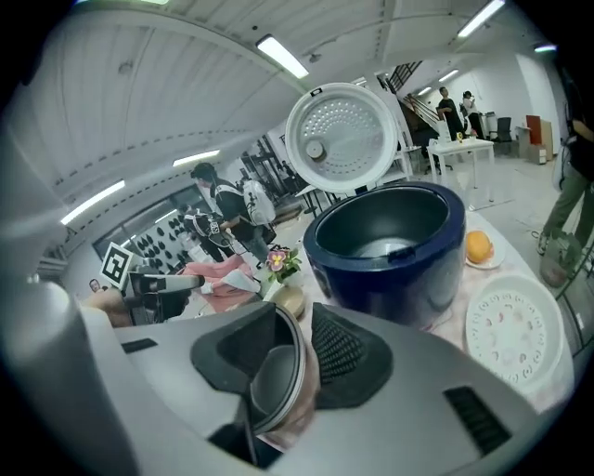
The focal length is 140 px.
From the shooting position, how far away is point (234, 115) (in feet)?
7.467

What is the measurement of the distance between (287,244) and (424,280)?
263.1cm

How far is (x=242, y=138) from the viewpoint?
140.04 inches

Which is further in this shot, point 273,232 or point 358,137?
point 273,232

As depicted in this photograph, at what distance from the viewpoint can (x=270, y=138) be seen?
3.774 meters

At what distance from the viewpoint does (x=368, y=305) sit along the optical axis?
0.494ft

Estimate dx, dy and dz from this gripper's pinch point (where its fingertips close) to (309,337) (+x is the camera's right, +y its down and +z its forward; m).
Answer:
(0.039, 0.194, 0.189)

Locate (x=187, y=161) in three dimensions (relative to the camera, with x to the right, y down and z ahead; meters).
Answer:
(-2.287, -1.560, 2.294)

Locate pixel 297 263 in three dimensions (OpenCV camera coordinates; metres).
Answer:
(0.003, 0.088, 0.439)

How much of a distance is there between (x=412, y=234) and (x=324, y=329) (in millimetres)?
297

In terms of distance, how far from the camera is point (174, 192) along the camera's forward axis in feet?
10.425

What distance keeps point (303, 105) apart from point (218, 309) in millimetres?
1772

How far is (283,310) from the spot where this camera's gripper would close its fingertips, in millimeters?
161

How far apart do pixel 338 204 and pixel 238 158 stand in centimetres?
489.1

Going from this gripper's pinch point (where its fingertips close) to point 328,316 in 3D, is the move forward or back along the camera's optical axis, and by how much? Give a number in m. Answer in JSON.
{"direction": "back", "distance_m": 0.022}

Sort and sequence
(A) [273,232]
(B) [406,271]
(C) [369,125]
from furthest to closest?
(A) [273,232]
(C) [369,125]
(B) [406,271]

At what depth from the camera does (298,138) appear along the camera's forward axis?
31.3 centimetres

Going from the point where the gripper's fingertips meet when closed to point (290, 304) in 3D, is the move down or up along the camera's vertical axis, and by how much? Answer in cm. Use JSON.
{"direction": "down", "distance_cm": 15.5}

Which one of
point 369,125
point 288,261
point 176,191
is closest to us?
point 369,125

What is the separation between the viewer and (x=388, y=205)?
285mm

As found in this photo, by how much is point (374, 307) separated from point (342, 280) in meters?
0.054

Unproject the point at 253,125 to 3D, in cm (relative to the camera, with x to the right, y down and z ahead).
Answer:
(-114.9, -297.0, 314.4)

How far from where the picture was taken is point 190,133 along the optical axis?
1.975 metres

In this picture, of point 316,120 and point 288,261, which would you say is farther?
point 288,261

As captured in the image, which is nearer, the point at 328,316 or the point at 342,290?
the point at 328,316

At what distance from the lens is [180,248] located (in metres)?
3.259

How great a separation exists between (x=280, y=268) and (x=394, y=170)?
3.801 metres
